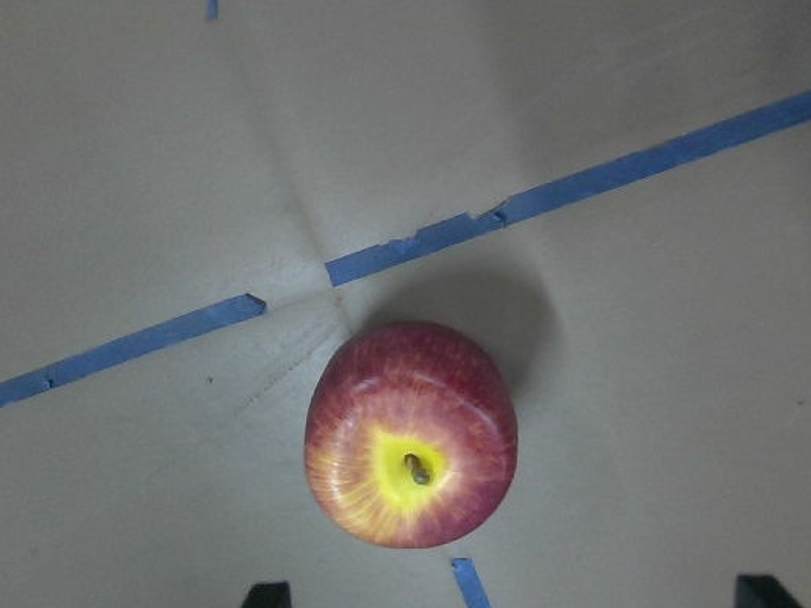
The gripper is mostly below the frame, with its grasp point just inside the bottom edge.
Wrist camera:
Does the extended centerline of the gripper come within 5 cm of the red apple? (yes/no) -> Yes.
